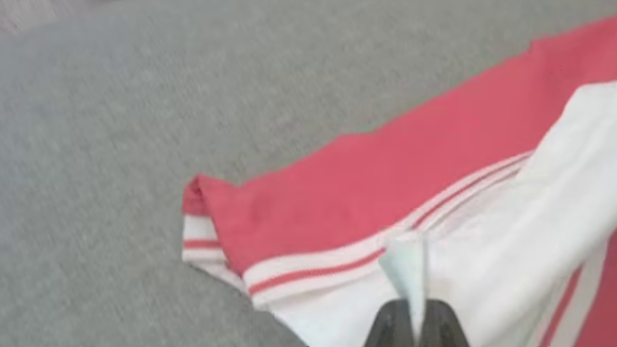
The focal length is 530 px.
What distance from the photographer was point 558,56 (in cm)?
25.0

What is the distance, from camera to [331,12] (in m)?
0.299

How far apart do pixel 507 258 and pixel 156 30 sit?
234mm

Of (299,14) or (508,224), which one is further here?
(299,14)

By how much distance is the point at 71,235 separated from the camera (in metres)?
0.223

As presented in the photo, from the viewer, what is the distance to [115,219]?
0.740 ft

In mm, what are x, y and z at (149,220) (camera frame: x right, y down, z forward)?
(-62, 20, 224)

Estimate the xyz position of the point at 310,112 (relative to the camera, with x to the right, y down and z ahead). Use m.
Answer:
(0.002, -0.027, 0.253)

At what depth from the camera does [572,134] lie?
0.492 feet

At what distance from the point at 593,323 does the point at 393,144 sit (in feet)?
0.360

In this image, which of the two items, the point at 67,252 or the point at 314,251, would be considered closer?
the point at 314,251

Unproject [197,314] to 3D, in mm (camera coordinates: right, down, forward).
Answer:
(-41, 52, 198)

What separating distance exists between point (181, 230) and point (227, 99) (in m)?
0.071

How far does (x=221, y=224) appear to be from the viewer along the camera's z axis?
0.677 ft

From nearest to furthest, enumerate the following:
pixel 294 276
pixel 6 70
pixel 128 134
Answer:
pixel 294 276 → pixel 128 134 → pixel 6 70

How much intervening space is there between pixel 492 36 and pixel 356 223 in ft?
0.468

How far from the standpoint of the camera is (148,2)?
319 millimetres

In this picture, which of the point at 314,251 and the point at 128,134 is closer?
the point at 314,251

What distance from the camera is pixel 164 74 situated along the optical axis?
27.7cm

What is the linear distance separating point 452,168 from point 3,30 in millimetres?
809

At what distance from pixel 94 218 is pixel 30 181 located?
0.115 feet

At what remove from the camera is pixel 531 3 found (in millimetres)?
294

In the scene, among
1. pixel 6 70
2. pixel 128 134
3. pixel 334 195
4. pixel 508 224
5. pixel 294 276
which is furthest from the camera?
pixel 6 70
